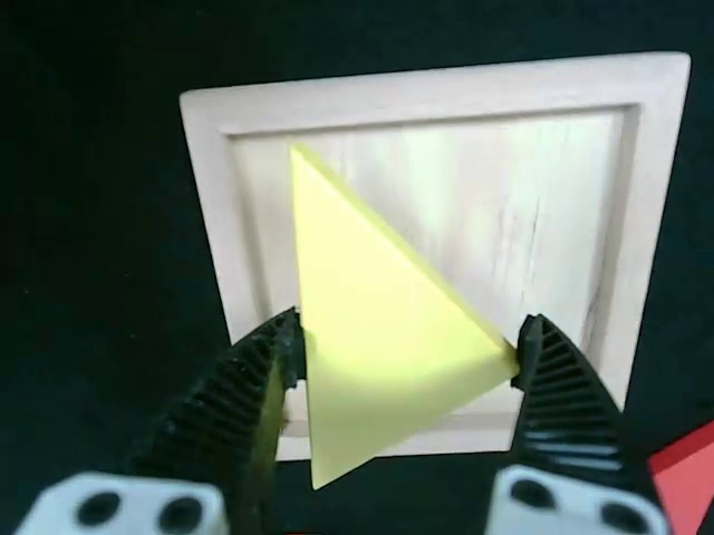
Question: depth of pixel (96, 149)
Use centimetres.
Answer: around 14 cm

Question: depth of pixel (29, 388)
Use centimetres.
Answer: around 18 cm

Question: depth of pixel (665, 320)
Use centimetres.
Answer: around 17 cm

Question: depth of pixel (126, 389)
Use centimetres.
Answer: around 18 cm

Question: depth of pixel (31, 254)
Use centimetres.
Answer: around 15 cm

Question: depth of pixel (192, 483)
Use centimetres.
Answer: around 8 cm

